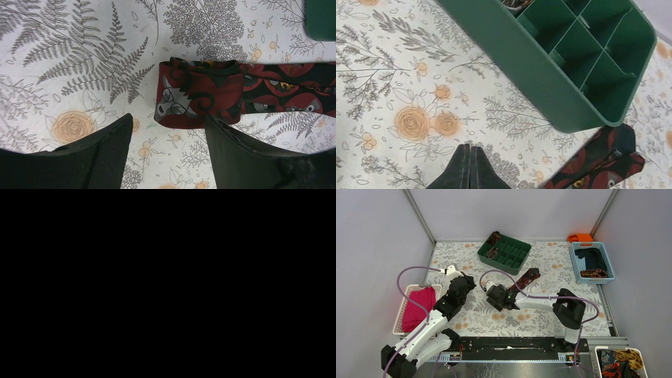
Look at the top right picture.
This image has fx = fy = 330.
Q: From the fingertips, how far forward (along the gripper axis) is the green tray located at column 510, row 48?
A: Still 23.5 cm.
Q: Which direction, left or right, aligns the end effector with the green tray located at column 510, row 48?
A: Right for the green tray located at column 510, row 48.
